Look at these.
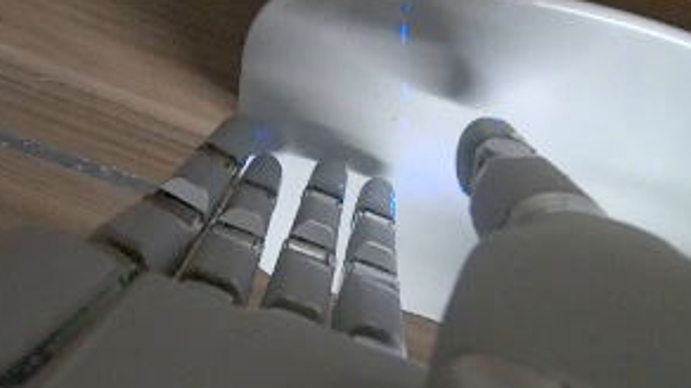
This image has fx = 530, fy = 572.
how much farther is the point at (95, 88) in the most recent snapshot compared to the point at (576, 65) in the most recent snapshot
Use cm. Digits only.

9.0

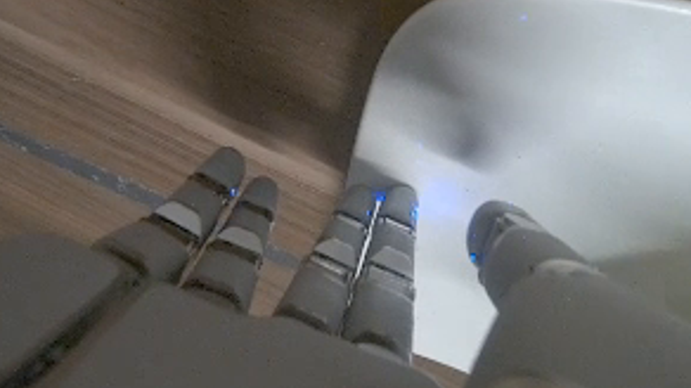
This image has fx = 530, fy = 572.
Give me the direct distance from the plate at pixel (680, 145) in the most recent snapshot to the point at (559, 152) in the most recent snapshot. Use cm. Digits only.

2.5

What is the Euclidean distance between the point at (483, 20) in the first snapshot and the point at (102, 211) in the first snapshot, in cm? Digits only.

28.4

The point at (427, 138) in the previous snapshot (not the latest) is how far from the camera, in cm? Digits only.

16.7

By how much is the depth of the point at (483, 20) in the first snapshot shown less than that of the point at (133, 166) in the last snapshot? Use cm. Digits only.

9.7

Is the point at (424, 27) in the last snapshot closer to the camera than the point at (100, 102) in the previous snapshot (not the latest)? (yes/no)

yes

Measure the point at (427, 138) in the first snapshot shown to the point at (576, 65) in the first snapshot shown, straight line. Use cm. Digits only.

4.8

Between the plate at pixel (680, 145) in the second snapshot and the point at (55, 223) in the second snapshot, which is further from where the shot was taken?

point at (55, 223) in the second snapshot

